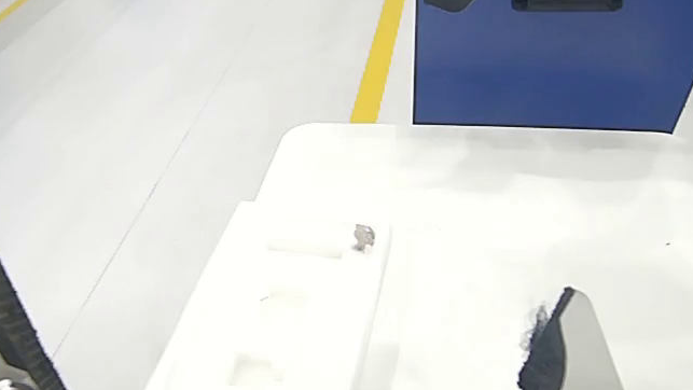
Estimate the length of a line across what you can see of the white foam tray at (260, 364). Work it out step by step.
Real size ~ 20.1 cm
Opposite edges: (186, 305), (365, 345)
Size in the image = sqrt((365 - 186)**2 + (345 - 305)**2) = 183 px
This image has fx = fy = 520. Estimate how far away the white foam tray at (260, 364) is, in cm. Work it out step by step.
Distance = focal length * real size / size in the image = 520 * 20.1 / 183 = 57.1 cm
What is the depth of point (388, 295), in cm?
59.8
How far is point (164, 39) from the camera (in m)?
2.542
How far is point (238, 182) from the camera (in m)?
1.738
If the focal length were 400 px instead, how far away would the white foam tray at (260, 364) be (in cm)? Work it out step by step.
Distance = focal length * real size / size in the image = 400 * 20.1 / 183 = 43.9 cm
